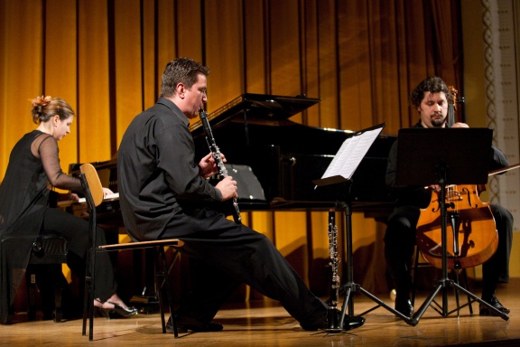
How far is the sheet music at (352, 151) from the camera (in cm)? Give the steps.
Opposite edges: (321, 178), (384, 124)
Physical span: about 39.6 cm
Apparent span = sqrt((384 - 321)^2 + (178 - 124)^2) = 83 px
Focal length: about 670 px
Depth = focal length * physical span / apparent span = 670 * 39.6 / 83 = 319.7 cm
